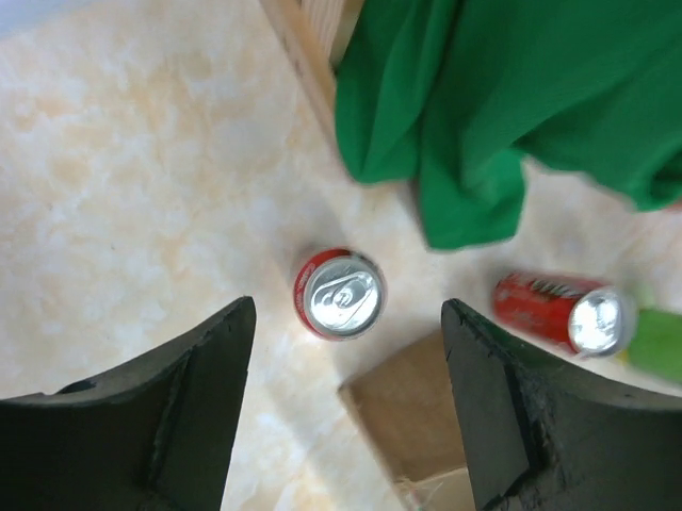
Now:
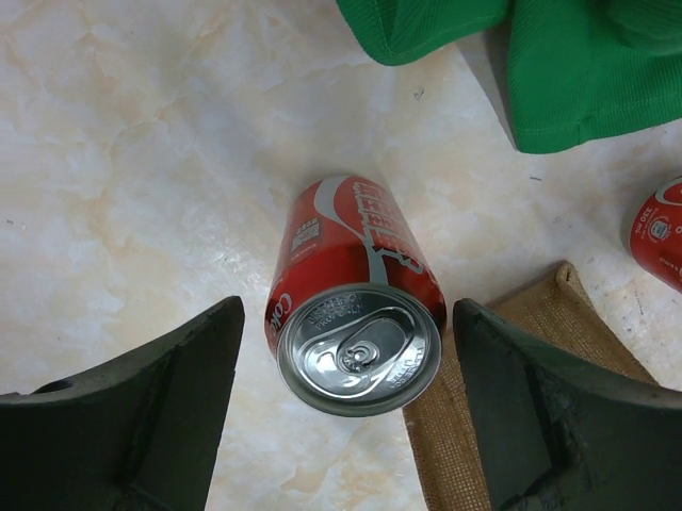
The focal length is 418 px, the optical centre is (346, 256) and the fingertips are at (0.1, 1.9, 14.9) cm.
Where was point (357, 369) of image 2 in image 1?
[341, 307]
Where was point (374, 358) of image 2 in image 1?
[351, 300]
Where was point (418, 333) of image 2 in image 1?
[373, 289]
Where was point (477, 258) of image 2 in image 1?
[404, 310]
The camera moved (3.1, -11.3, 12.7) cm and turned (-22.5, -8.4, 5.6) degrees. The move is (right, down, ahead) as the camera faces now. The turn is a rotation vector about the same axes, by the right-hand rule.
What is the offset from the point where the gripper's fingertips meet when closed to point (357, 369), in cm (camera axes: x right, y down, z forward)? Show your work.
Same point in image 1: (341, 307)
Lens distortion: small
With the camera's turn undone = (341, 307) rotated by (22.5, 8.4, -5.6) degrees = (401, 136)
Parallax in y = 136 − 369 = -233 px
Pixels from centre = 136 − 256 = -120 px
Depth = (focal length × move down − pixels from centre × move ahead) / parallax = (418 × (-11.3) − (-120) × 12.7) / (-233) = (-4723.4 − (-1524)) / (-233) = -3199.4 / (-233) = 13.7 cm
Right of the camera = (x − centre x) × depth / focal length = (357 − 346) × 13.7 / 418 = 0.4 cm
Down from the camera = (y − centre y) × depth / focal length = (369 − 256) × 13.7 / 418 = 3.7 cm
From the fingertips = (right, down, depth) − fingertips = (0.4, 3.7, 13.7) − (0.1, 1.9, 14.9) = (0.3, 1.8, -1.2) cm
Is that point where the fingertips would close? yes
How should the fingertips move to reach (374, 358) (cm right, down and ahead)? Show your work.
Same point in image 1: (351, 300)
Lens distortion: small
With the camera's turn undone = (351, 300) rotated by (22.5, 8.4, -5.6) degrees = (411, 128)
Parallax in y = 128 − 358 = -230 px
Pixels from centre = 128 − 256 = -128 px
Depth = (focal length × move down − pixels from centre × move ahead) / parallax = (418 × (-11.3) − (-128) × 12.7) / (-230) = (-4723.4 − (-1625.6)) / (-230) = -3097.8 / (-230) = 13.5 cm
Right of the camera = (x − centre x) × depth / focal length = (374 − 346) × 13.5 / 418 = 0.9 cm
Down from the camera = (y − centre y) × depth / focal length = (358 − 256) × 13.5 / 418 = 3.3 cm
From the fingertips = (right, down, depth) − fingertips = (0.9, 3.3, 13.5) − (0.1, 1.9, 14.9) = (0.8, 1.4, -1.4) cm
Is that point where the fingertips would close? yes
